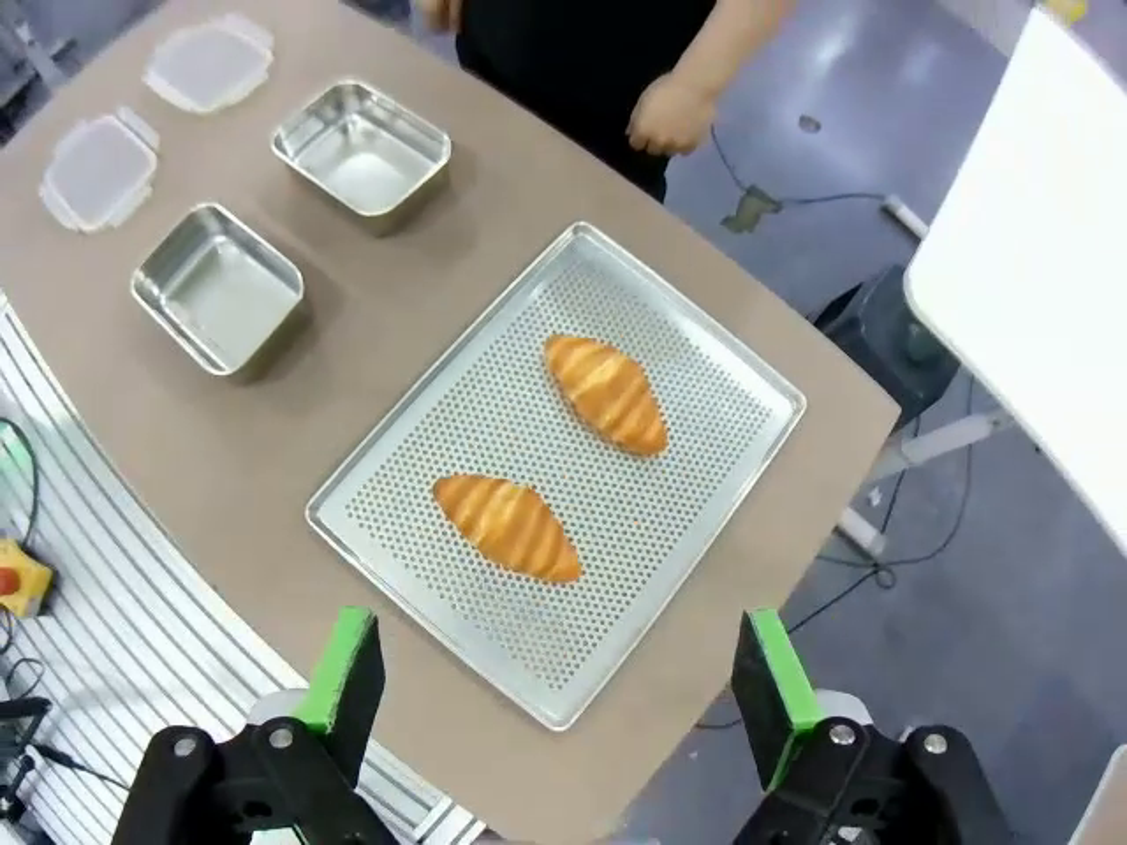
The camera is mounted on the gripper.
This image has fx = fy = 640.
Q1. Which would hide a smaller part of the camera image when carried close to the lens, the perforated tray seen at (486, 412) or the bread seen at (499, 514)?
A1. the bread

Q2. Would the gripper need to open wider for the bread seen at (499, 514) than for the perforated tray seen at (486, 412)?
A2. no

